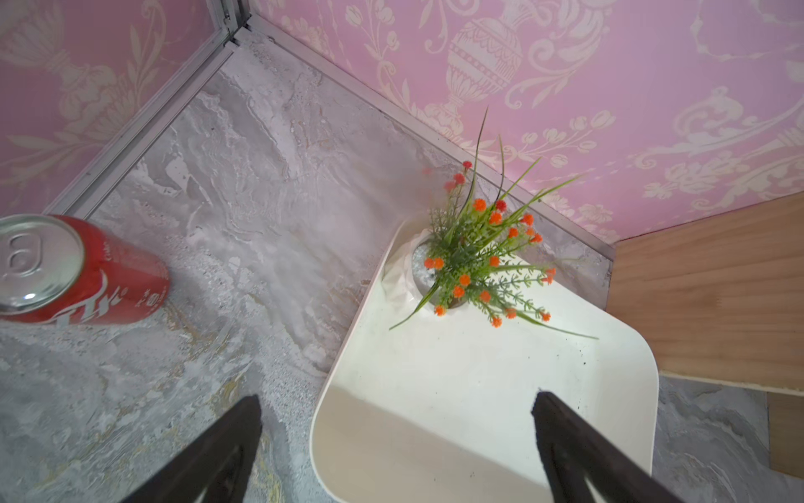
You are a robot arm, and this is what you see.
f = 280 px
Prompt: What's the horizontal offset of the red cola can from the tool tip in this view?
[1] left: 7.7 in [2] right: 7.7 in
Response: 1

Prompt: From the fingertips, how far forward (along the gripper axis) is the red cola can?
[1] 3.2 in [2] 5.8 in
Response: 1

